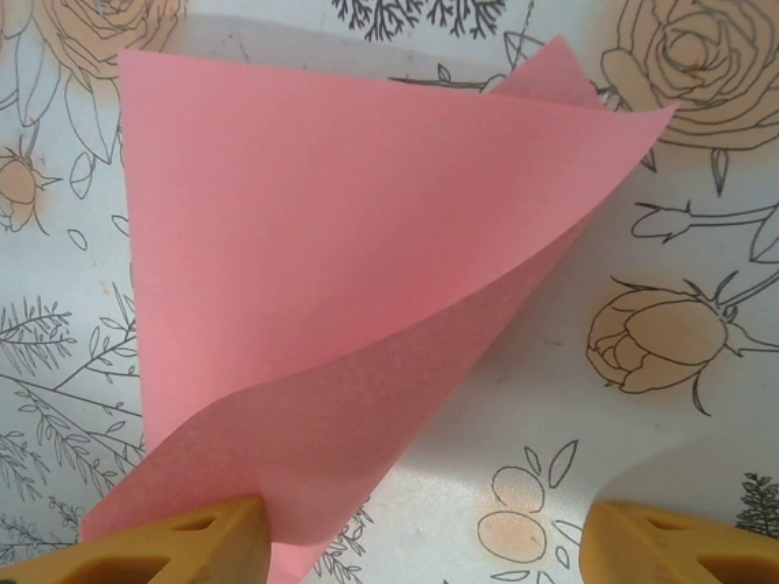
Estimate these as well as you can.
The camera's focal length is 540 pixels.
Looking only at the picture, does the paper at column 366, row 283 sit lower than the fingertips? no
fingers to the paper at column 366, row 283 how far about 0.043 m
